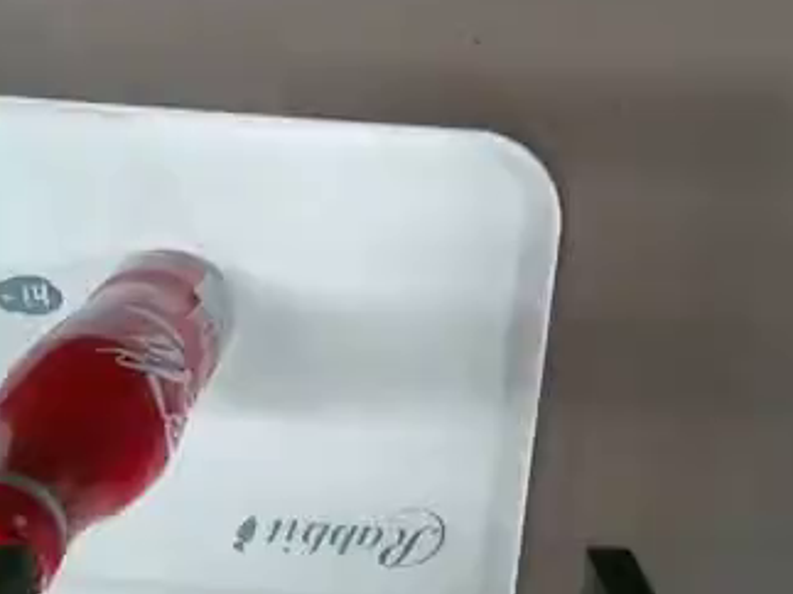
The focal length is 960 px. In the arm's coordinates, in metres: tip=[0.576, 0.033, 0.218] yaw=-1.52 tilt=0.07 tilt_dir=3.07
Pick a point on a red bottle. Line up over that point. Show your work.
Red bottle: at (92, 406)
Going straight down, the gripper lands at: (358, 273)
Error right in the picture ≈ -0.065 m
Error up in the picture ≈ -0.006 m
Picture right, in the arm's axes = (cos(yaw), sin(yaw)) = (cos(-1.52), sin(-1.52)) = (0.051, -0.999)
Picture up, in the arm's axes = (-sin(yaw), cos(yaw)) = (0.999, 0.051)
Move = error right × picture right + error up × picture up = -0.065 × (0.051, -0.999) + (-0.006) × (0.999, 0.051) = (-0.009, 0.065) m
Target = tip + move = (0.576, 0.033) + (-0.009, 0.065) = (0.567, 0.098) m
Length of the move = √((-0.009)² + 0.065²) = 0.066 m
Lined up before moving (within 0.02 m)? 0.066 ≥ 0.02, so no
